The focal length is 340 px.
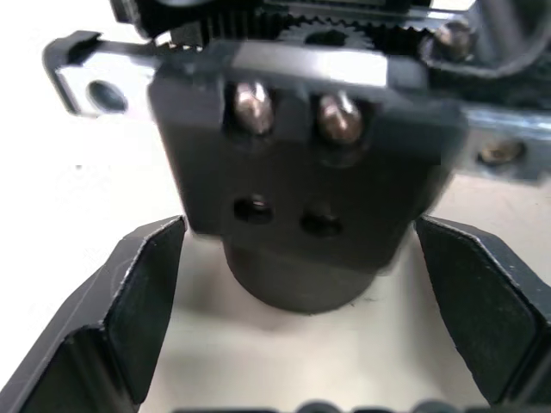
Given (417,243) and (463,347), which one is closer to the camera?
(463,347)

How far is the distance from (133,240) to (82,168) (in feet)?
0.232

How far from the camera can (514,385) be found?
6.1 centimetres

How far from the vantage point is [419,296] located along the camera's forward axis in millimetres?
96

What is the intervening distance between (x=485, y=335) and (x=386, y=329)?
27mm

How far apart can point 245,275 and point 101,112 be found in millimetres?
51

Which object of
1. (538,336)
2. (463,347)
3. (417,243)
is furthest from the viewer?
(417,243)

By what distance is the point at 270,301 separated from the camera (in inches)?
3.60

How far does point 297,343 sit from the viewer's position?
89 millimetres

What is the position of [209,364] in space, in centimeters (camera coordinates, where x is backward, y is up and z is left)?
(-8.5, -4.0, 1.6)

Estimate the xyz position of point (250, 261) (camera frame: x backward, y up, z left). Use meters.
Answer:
(-0.083, -0.014, 0.005)

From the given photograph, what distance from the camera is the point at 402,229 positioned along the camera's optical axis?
0.066m

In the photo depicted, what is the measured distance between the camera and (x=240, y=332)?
0.296ft

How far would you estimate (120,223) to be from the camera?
0.108 m

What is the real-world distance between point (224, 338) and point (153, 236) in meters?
0.035

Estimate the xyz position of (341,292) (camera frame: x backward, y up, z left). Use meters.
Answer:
(-0.088, -0.023, -0.018)

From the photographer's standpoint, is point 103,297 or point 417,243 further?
point 417,243

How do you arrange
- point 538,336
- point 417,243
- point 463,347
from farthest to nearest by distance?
point 417,243 → point 463,347 → point 538,336

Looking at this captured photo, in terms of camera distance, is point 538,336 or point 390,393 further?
point 390,393

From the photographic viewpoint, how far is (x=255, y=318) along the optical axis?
93mm

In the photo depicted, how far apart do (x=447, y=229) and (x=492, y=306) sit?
0.022 meters

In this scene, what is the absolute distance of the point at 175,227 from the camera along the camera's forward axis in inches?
3.46
